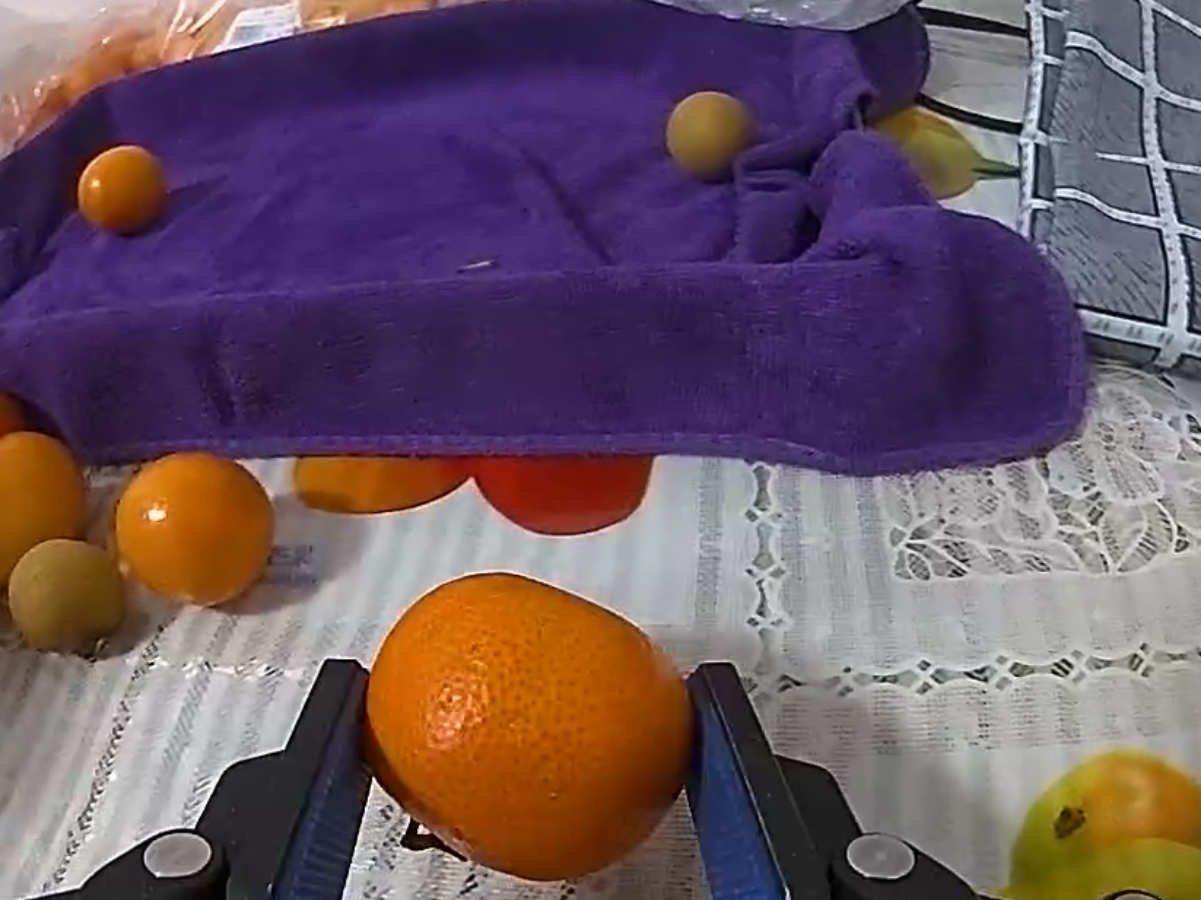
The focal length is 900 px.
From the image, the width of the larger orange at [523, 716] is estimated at 0.040 metres.
